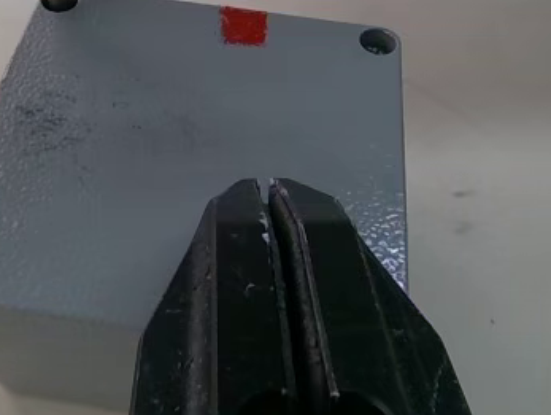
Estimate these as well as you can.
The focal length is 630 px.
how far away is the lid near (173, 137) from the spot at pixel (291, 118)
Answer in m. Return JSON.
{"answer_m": 0.022}
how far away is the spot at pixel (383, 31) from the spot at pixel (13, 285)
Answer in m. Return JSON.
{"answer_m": 0.088}
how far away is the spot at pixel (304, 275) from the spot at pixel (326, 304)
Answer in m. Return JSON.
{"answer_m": 0.005}
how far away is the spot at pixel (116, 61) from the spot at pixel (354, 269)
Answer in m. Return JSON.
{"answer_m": 0.069}
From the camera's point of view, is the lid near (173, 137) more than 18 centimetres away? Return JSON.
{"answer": false}
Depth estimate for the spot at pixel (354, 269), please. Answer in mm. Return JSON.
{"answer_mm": 73}
